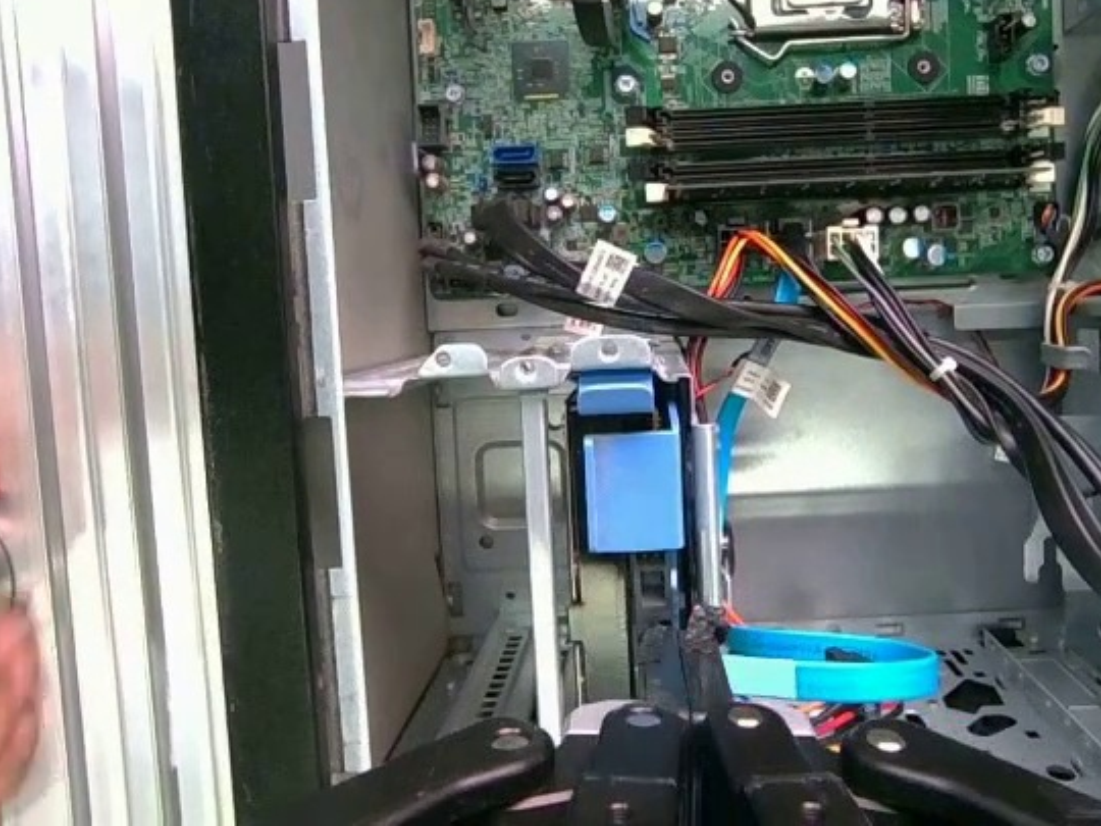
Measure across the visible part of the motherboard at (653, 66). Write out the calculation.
Actual span: about 24.3 cm
Edges: (416, 66), (1053, 66)
Span in pixels = 1053 - 416 = 637 px
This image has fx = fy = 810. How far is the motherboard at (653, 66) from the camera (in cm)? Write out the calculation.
Distance = focal length * actual span / span in pixels = 810 * 24.3 / 637 = 30.9 cm
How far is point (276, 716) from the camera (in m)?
0.163
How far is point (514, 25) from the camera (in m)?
0.309
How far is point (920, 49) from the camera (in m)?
0.306
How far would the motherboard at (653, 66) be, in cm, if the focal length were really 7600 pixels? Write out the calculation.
Distance = focal length * actual span / span in pixels = 7600 * 24.3 / 637 = 289.9 cm
